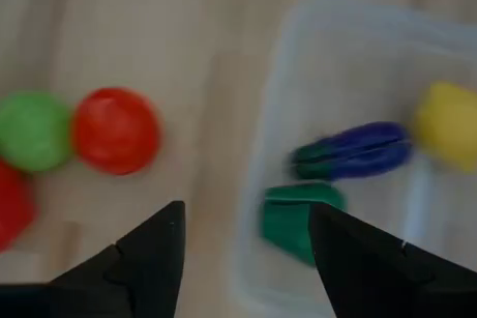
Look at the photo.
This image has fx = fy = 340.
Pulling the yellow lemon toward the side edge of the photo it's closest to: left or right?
Right

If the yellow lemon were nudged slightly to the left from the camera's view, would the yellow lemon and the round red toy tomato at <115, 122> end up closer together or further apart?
Closer together

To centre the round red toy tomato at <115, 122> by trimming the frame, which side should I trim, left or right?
Right

